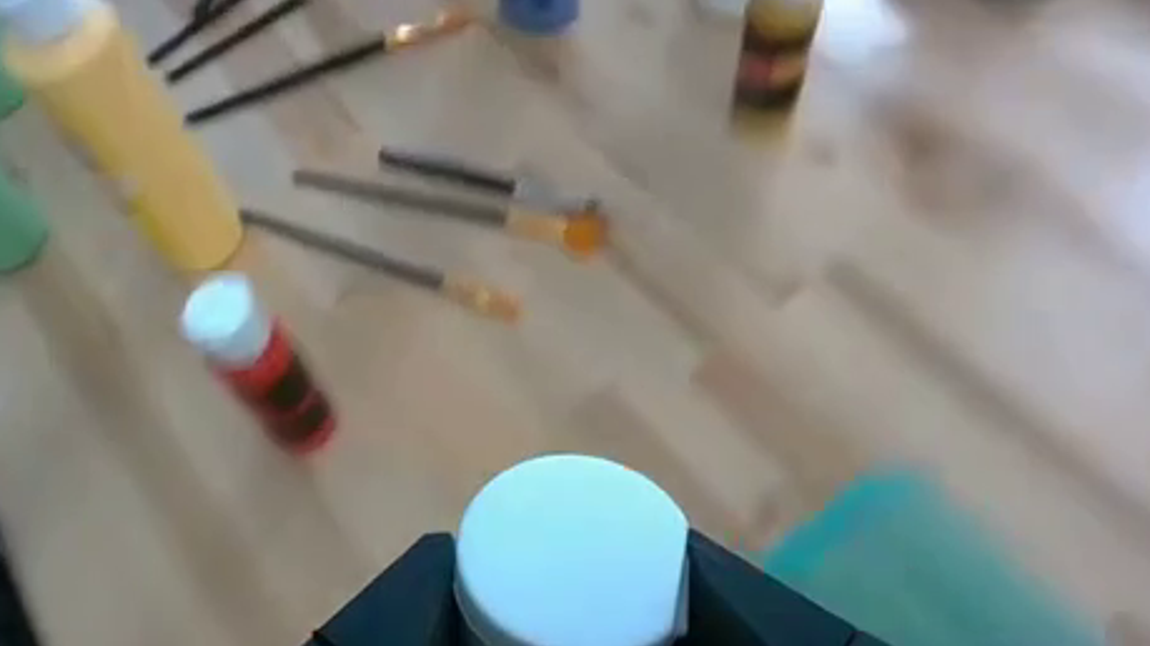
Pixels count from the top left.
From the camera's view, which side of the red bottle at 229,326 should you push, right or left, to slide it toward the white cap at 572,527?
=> Left.
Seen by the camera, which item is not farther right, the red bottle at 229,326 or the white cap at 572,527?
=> The red bottle.
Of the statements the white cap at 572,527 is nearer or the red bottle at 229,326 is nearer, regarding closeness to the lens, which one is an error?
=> The red bottle is nearer.
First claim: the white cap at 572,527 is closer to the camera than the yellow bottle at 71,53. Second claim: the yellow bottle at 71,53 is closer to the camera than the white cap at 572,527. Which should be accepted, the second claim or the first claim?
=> The first claim.
